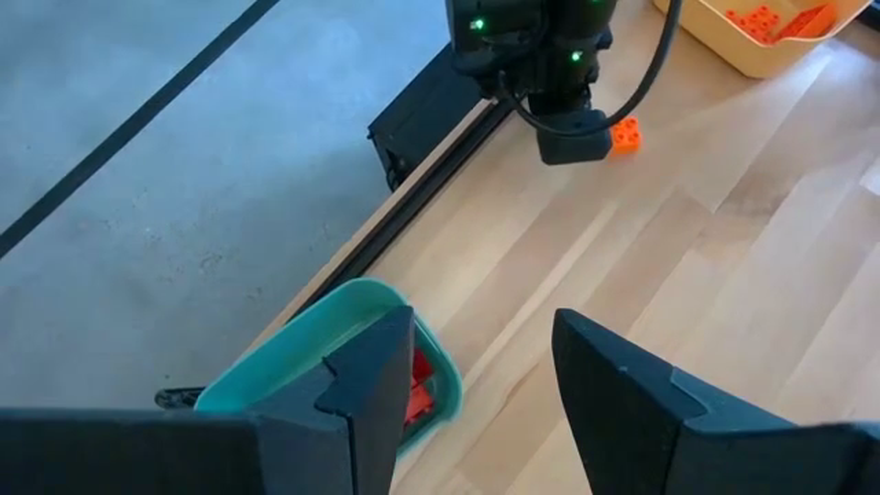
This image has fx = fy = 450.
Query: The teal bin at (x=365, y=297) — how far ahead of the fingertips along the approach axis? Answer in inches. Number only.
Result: 10.7
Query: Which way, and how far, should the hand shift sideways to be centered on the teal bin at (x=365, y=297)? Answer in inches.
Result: left by 3.3
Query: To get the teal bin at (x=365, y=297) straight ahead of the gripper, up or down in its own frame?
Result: down
